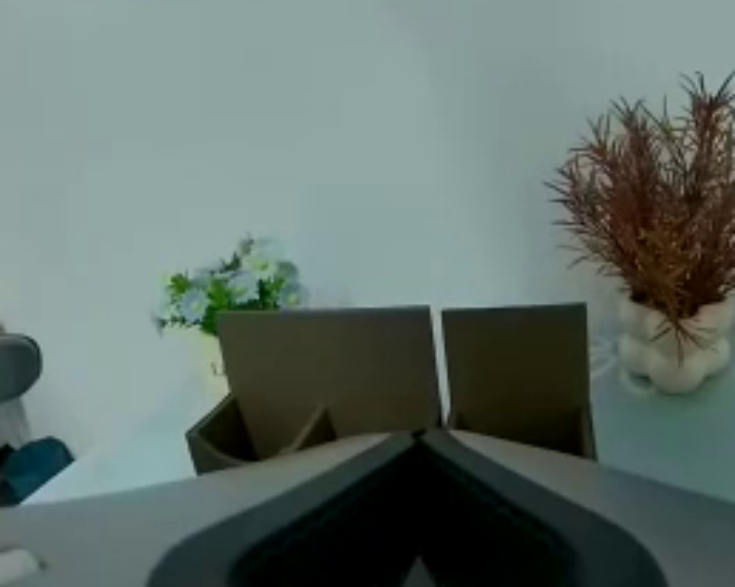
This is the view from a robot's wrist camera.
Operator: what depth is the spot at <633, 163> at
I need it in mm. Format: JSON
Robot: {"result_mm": 286}
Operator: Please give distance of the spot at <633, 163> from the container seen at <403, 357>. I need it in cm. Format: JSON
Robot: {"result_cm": 23.3}
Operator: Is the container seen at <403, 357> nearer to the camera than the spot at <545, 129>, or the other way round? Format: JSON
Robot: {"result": "container seen at <403, 357>"}
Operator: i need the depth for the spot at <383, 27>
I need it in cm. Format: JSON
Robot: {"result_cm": 41.2}
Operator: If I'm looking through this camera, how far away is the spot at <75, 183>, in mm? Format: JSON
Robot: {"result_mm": 718}
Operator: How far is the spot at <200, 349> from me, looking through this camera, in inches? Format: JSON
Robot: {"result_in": 20.1}
